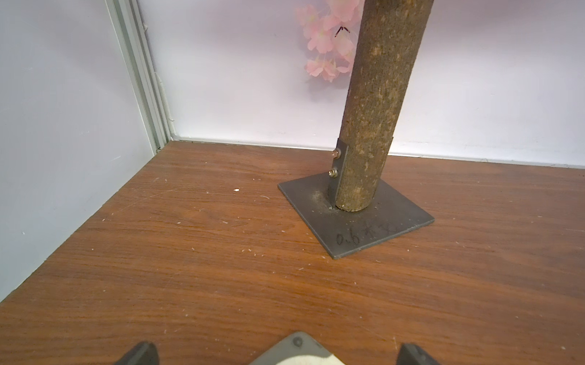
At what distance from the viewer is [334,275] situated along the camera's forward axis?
22.8cm

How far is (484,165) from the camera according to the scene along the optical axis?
415mm

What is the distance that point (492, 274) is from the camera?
9.43 inches

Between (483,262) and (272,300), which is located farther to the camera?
(483,262)

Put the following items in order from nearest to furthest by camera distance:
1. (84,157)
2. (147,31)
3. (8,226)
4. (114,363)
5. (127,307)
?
(114,363)
(127,307)
(8,226)
(84,157)
(147,31)

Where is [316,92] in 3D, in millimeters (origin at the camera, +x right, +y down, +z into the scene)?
(39, -144, 444)

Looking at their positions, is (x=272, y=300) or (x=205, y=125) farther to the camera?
(x=205, y=125)

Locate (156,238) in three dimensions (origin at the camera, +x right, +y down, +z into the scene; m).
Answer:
(-0.150, 0.058, 0.254)

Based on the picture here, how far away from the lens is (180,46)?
42.0 centimetres

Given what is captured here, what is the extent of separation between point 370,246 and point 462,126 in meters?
0.332

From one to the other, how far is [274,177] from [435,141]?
1.037 ft

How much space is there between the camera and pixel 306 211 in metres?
0.300

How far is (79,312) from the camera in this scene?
18.2 centimetres

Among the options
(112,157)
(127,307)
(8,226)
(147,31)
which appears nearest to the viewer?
(127,307)

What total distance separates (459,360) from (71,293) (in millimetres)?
319

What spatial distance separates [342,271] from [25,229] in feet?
1.112

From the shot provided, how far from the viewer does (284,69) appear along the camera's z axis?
428mm

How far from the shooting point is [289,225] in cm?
27.8

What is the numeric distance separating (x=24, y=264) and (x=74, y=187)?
100mm

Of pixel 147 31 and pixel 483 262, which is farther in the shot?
pixel 147 31

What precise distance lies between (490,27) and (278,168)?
357mm

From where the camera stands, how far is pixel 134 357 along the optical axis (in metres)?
0.070

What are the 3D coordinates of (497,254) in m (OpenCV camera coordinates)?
(0.210, 0.070, 0.261)
